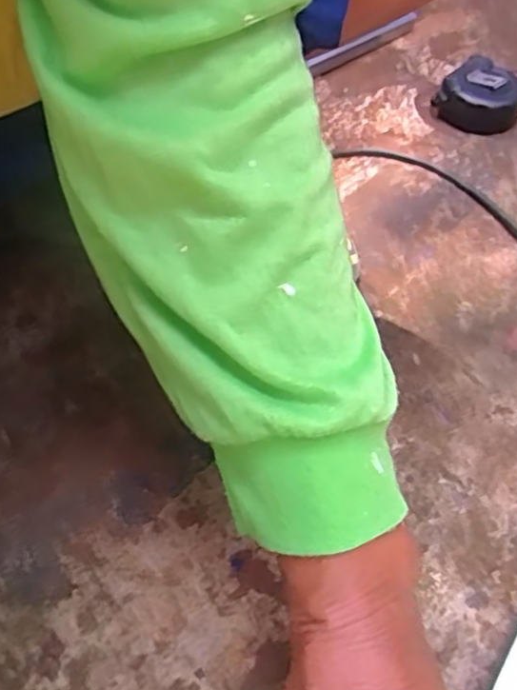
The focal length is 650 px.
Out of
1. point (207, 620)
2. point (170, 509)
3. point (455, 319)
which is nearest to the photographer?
point (207, 620)

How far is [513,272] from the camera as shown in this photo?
51.2 cm

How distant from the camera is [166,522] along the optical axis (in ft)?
1.25

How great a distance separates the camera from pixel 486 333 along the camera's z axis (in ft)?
1.55

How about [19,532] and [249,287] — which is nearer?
[249,287]

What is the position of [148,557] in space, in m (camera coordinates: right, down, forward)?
(-0.061, 0.116, 0.368)

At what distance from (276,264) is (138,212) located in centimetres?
5.3

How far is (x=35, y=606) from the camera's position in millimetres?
350

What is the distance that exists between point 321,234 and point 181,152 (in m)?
0.06

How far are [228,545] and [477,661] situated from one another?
141mm

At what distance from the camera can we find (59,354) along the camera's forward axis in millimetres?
450

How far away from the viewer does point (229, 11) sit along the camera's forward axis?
8.05 inches

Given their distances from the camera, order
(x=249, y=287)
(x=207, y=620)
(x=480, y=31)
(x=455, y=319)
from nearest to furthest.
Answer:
(x=249, y=287)
(x=207, y=620)
(x=455, y=319)
(x=480, y=31)

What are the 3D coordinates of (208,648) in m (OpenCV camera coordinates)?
(-0.025, 0.153, 0.341)

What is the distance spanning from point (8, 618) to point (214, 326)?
218mm

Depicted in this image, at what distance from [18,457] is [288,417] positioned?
0.24 meters

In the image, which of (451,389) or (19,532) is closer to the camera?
(19,532)

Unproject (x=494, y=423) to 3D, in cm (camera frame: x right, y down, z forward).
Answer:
(15.4, 5.1, 42.6)

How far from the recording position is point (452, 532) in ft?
1.25

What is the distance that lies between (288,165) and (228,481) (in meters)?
0.12

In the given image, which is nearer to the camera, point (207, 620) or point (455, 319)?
point (207, 620)

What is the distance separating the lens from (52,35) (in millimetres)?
224

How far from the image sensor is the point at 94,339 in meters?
0.46
